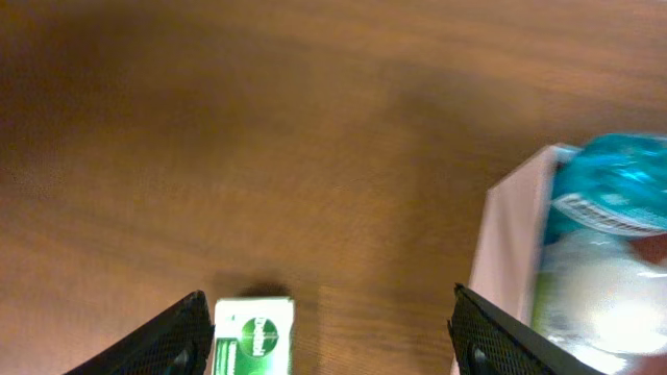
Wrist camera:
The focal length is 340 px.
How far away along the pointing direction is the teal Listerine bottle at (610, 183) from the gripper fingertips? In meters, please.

0.084

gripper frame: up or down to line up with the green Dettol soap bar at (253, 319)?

down

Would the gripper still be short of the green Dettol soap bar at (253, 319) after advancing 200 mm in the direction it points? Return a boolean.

false

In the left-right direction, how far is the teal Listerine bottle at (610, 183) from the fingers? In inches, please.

5.6 right

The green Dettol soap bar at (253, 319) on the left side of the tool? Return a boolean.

true

